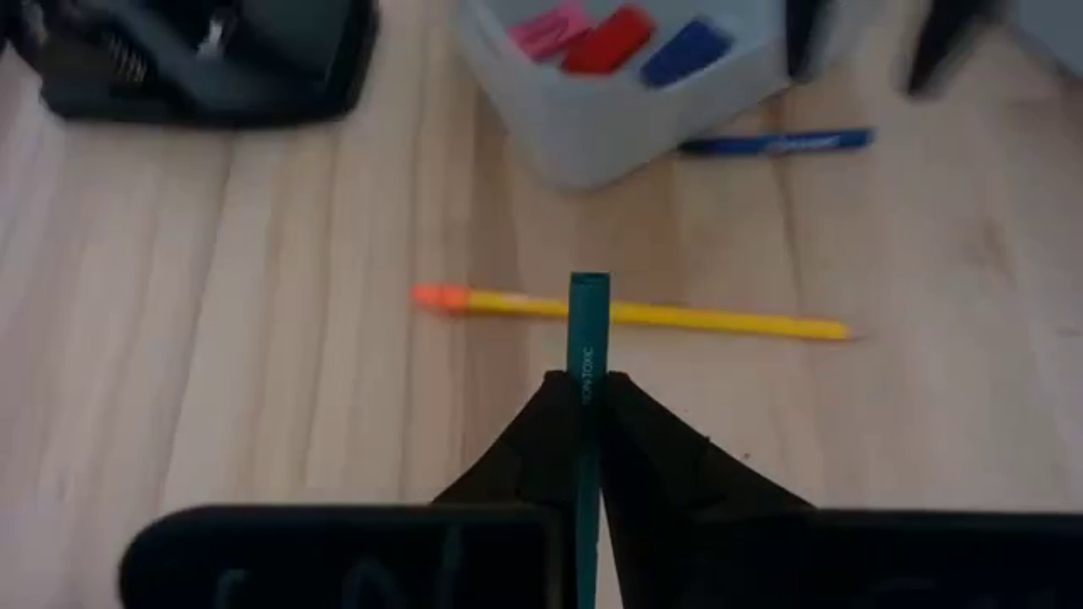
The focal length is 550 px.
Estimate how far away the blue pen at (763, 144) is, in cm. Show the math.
Actual size ≈ 8.8 cm
Endpoints: (679, 149), (871, 138)
Size in pixels = √((871 − 679)² + (149 − 138)²) = 192 px
Depth = focal length × actual size / size in pixels = 550 × 8.8 / 192 = 25.2 cm
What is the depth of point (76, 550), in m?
0.20
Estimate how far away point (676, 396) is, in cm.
21.5
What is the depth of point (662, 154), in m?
0.25
